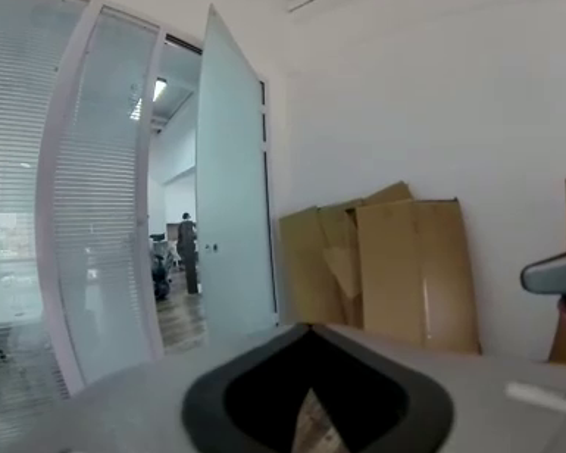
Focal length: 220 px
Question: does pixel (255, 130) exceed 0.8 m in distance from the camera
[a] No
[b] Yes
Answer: [b] Yes

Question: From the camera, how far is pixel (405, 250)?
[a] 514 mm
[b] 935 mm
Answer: [b] 935 mm

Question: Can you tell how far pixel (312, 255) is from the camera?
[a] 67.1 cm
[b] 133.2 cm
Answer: [b] 133.2 cm

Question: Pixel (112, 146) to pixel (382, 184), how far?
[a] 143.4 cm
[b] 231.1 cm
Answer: [a] 143.4 cm

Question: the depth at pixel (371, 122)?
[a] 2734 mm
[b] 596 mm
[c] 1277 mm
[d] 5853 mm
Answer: [c] 1277 mm

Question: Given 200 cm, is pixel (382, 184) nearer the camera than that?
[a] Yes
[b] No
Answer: [a] Yes

